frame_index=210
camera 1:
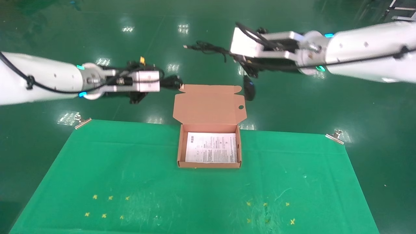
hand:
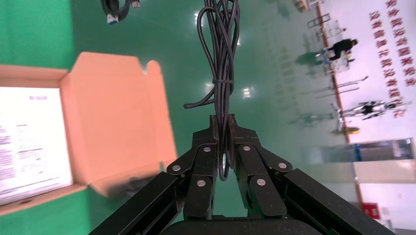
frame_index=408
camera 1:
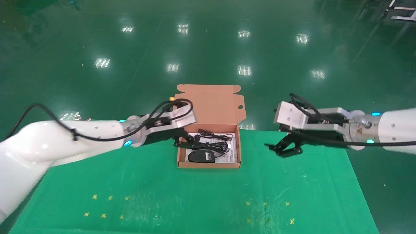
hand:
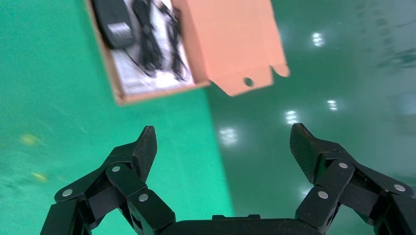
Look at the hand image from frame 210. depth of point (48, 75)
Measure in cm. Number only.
42.9
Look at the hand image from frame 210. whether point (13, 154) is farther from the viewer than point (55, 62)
No.
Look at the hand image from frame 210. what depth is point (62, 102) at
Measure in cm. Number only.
43.8
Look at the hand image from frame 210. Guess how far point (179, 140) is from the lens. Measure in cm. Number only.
61.5
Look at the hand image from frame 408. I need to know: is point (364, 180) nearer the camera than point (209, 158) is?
Yes.
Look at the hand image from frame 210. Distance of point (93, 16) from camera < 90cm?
Yes.
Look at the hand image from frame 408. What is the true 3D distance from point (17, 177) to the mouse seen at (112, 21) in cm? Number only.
28.8
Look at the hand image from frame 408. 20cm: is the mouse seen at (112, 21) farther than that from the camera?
Yes.
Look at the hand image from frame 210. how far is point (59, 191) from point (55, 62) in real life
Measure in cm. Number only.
26.0
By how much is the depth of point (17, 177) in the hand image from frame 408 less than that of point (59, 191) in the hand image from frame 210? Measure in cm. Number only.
8.9
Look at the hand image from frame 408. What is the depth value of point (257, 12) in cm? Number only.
50.9
